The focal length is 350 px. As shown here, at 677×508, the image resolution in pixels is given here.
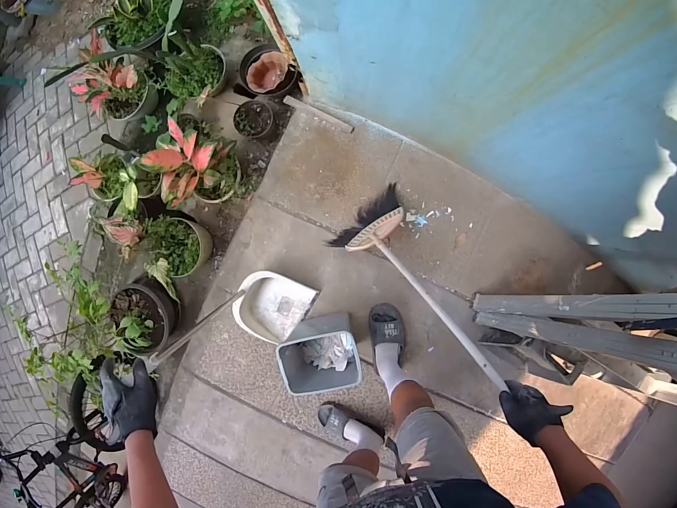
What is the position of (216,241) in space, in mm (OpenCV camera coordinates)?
(-502, -52, 1394)

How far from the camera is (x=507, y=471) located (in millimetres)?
1315

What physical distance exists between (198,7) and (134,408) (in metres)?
1.650

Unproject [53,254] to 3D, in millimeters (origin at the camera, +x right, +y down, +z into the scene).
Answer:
(-1506, -9, 1423)

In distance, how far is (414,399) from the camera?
2.712 feet

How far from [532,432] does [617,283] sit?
4.089ft

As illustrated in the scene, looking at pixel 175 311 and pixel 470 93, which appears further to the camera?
pixel 175 311

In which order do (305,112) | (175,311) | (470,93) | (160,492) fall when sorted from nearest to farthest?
1. (160,492)
2. (470,93)
3. (305,112)
4. (175,311)

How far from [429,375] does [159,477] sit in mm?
1069

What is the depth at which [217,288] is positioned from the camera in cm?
130.1

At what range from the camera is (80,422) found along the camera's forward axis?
102.6 centimetres

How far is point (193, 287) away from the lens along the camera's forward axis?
4.567 feet

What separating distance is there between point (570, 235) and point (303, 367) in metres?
1.113

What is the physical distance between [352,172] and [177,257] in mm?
702

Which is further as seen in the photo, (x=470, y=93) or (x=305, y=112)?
(x=305, y=112)

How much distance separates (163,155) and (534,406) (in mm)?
1214

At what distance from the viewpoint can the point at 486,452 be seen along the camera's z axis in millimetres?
1310

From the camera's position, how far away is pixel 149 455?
1.402ft

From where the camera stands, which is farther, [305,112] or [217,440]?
[217,440]

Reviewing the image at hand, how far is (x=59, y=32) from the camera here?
1.301 meters

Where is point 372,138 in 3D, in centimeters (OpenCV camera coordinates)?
(12.7, -40.6, 120.1)

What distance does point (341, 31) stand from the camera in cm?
62.4

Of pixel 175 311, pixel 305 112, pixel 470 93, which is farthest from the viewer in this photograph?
pixel 175 311
